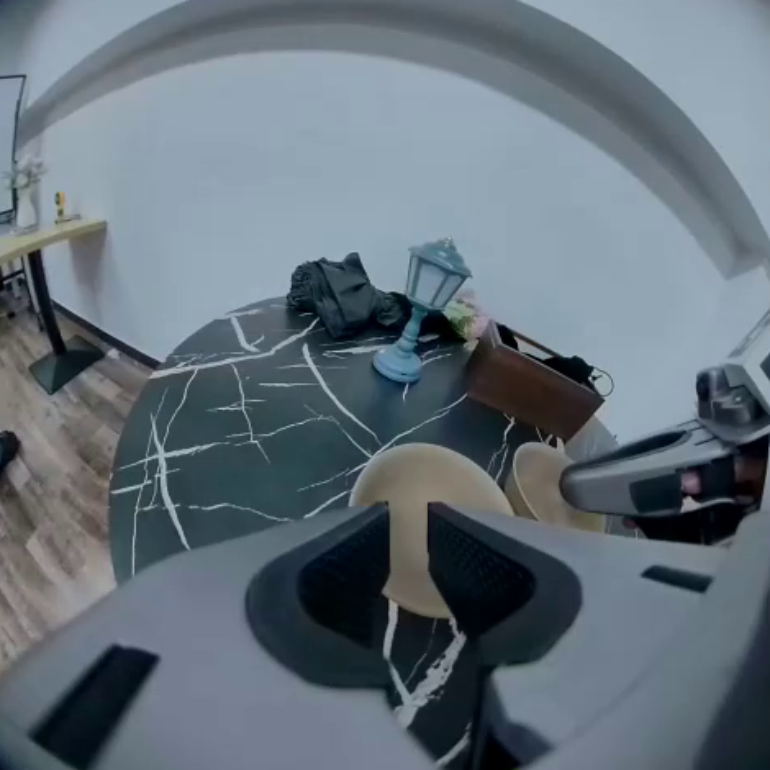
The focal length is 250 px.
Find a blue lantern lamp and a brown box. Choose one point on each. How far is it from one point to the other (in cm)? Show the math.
Blue lantern lamp: pixel (439, 271), depth ≈ 25.6 cm
Brown box: pixel (508, 380), depth ≈ 34.1 cm
Gap across the image ≈ 16.4 cm
Depth gap = 34.1 - 25.6 = 8.5 cm
Straight-line distance = √(gap across the image² + depth gap²) = √(16.4² + 8.5²) = 18.5 cm
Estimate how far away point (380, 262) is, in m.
0.60
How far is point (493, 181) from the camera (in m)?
0.47
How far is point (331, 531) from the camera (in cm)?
7.5
